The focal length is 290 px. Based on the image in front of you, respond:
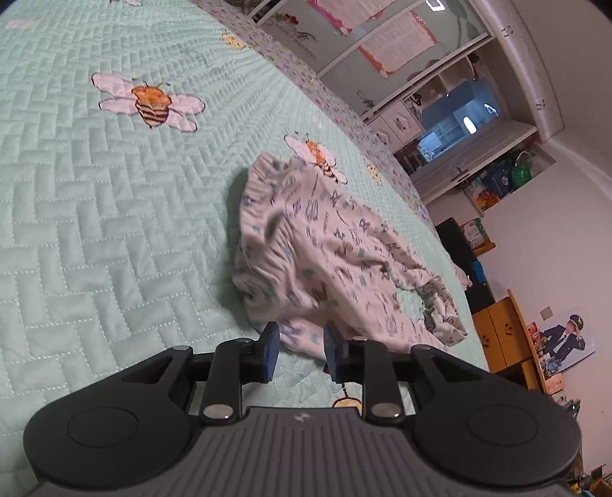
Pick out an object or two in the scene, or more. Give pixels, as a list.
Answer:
- crumpled white garment (325,244)

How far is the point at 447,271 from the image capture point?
1.001 metres

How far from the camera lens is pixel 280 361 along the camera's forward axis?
202 millimetres

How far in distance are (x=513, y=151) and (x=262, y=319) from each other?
333.0cm

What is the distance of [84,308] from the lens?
0.386 feet

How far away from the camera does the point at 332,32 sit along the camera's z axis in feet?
5.778

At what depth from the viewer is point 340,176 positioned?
573mm

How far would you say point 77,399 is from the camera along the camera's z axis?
0.051 metres

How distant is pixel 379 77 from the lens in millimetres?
2028

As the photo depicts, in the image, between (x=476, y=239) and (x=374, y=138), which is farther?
(x=476, y=239)

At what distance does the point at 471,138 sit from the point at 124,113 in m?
3.594

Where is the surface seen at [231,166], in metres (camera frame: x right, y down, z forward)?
(-0.076, -0.101, 0.291)

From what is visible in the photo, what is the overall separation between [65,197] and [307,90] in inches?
37.55

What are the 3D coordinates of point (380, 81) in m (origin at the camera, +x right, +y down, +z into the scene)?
(0.684, -1.547, 2.058)

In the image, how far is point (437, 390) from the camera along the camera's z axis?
65 millimetres

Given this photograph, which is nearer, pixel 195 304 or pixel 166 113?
pixel 195 304

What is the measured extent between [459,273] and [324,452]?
2077 mm

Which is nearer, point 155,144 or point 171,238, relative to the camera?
point 171,238
